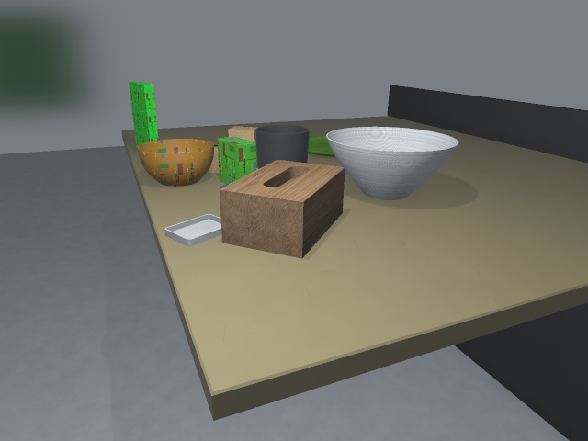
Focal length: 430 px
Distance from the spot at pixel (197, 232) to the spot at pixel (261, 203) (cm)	13.0
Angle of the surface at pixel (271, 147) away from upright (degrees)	2
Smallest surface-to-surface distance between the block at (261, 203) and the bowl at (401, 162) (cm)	3.6
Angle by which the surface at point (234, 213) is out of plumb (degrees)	0
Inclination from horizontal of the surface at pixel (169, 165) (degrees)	78
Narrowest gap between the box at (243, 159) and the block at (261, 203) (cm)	10.0
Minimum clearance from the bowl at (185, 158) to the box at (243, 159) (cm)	0.9
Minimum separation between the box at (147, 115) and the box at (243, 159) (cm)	25.8
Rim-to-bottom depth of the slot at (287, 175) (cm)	2.0
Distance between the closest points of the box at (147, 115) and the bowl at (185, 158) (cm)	13.3
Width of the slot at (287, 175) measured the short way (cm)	3.2
